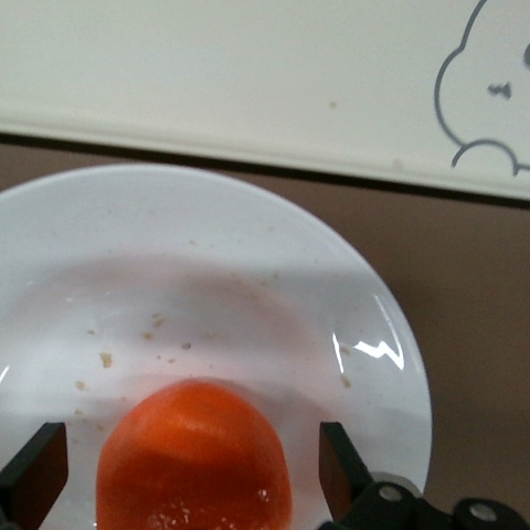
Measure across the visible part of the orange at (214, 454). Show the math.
Actual size ≈ 6.9 cm
Endpoints: (101, 454), (284, 454)
Size in pixels = 284 - 101 = 183 px
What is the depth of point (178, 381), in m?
0.183
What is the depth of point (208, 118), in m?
0.166
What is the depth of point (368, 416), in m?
0.188
